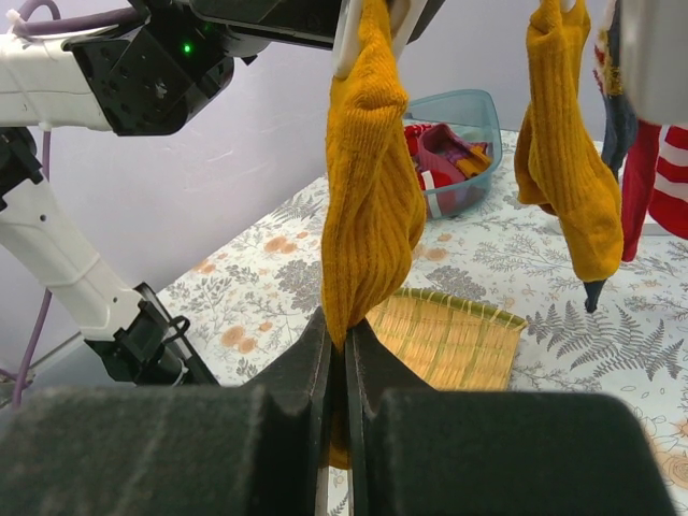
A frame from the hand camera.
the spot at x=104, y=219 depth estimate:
30.0 in
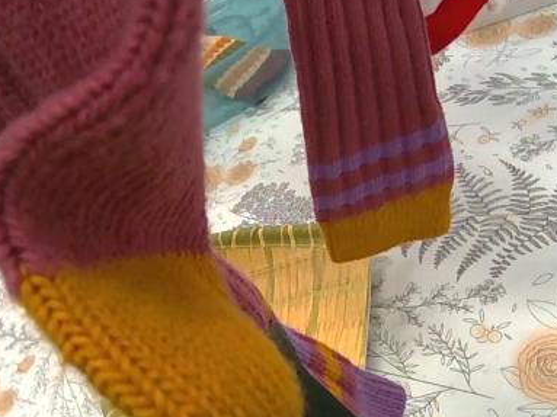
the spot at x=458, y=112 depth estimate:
18.3 in
